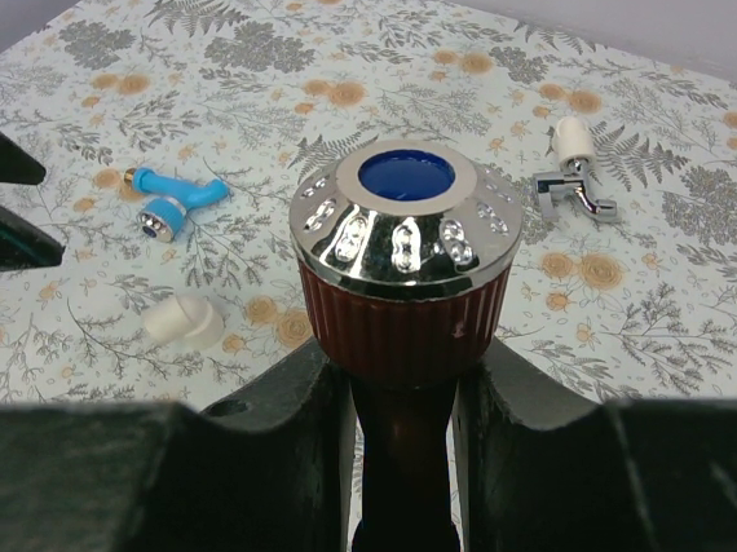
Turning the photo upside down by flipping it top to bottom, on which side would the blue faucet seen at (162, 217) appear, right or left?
Left.
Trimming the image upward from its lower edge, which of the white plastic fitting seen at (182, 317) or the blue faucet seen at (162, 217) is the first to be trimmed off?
The white plastic fitting.
